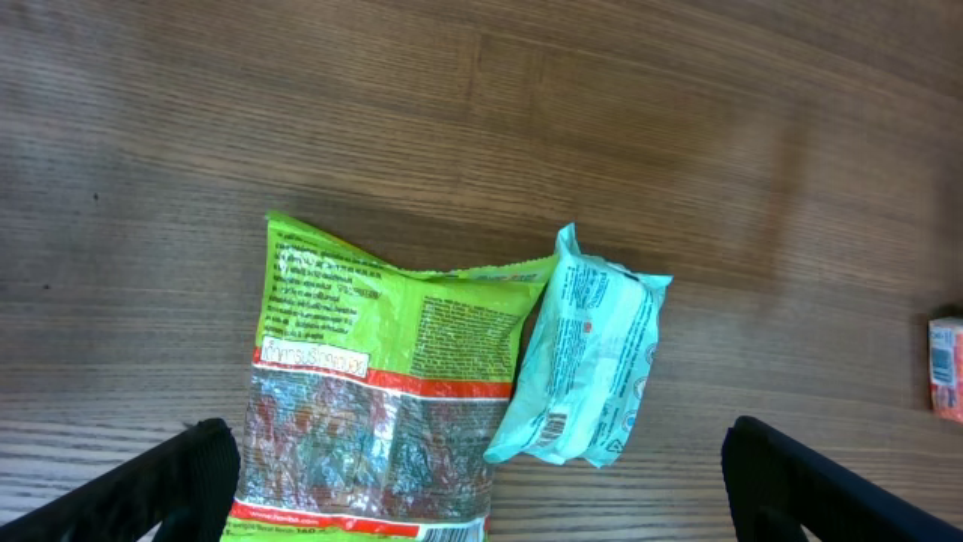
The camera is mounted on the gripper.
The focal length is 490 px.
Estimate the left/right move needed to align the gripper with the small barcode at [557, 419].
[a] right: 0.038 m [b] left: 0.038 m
[a]

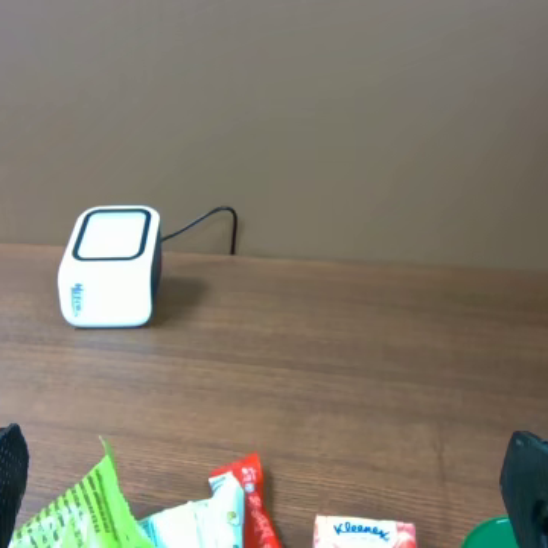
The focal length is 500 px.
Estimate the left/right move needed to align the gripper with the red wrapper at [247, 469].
left: 0.012 m

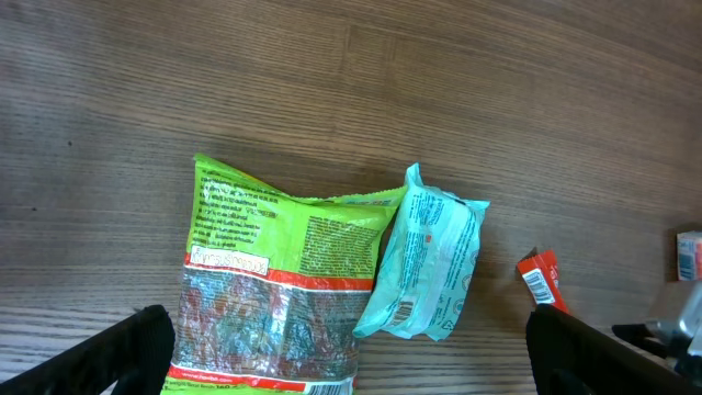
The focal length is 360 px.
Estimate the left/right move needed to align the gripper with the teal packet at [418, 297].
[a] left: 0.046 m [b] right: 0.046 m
[b]

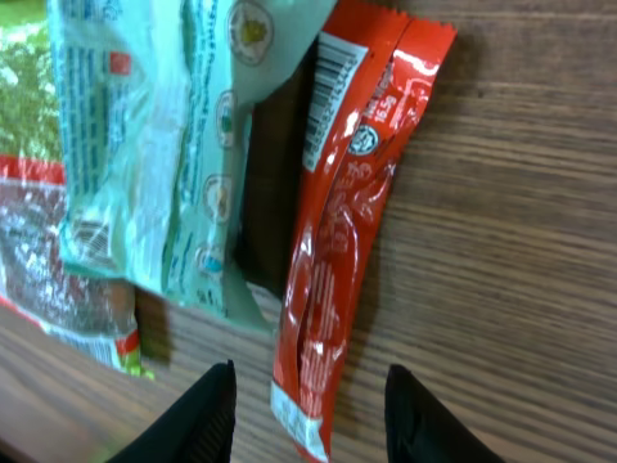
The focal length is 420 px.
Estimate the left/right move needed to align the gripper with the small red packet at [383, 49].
right: 0.017 m

